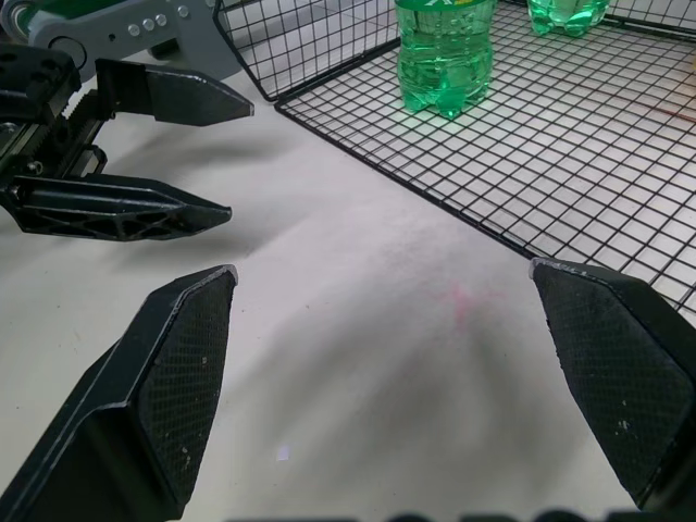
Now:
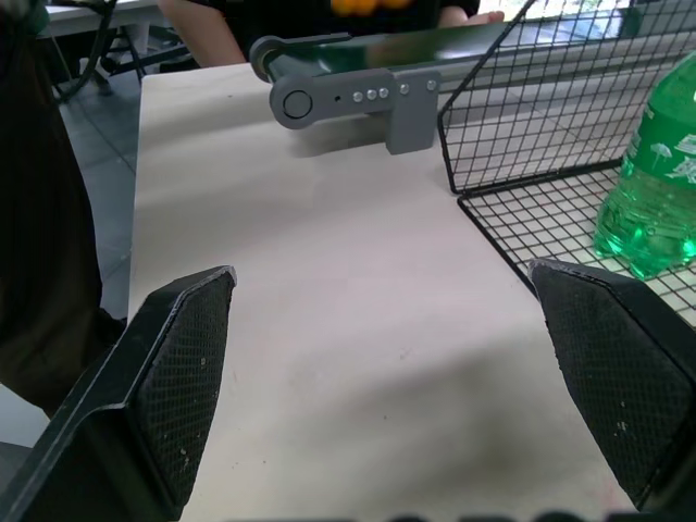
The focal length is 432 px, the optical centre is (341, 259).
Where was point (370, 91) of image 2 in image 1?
[145, 21]
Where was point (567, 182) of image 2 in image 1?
[373, 62]
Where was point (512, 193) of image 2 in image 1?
[326, 85]
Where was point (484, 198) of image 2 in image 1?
[300, 98]
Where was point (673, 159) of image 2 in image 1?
out of view
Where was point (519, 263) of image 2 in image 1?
[343, 141]
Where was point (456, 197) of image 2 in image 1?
[272, 104]
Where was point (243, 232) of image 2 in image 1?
hidden
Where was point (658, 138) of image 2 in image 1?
out of view
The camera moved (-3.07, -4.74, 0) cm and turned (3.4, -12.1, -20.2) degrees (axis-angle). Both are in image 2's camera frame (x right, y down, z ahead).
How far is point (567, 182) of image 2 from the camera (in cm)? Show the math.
Same point in image 1: (373, 62)
Lens distortion: small
With the camera's turn undone = (373, 62) rotated by (-3.4, 12.1, 20.2) degrees = (529, 122)
Shift in y = 122 - 182 = -60 px
Pixels from centre = 122 - 259 = -137 px
Depth = (focal length × move down - pixels from centre × move ahead) / shift = (432 × (-4.74) - (-137) × 0) / (-60) = (-2047.68 - 0) / (-60) = -2047.68 / (-60) = 34.1 cm
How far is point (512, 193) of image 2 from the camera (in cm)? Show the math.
Same point in image 1: (326, 85)
Lens distortion: small
With the camera's turn undone = (326, 85) rotated by (-3.4, 12.1, 20.2) degrees = (473, 131)
Shift in y = 131 - 193 = -62 px
Pixels from centre = 131 - 259 = -128 px
Depth = (focal length × move down - pixels from centre × move ahead) / shift = (432 × (-4.74) - (-128) × 0) / (-62) = (-2047.68 - 0) / (-62) = -2047.68 / (-62) = 33.0 cm
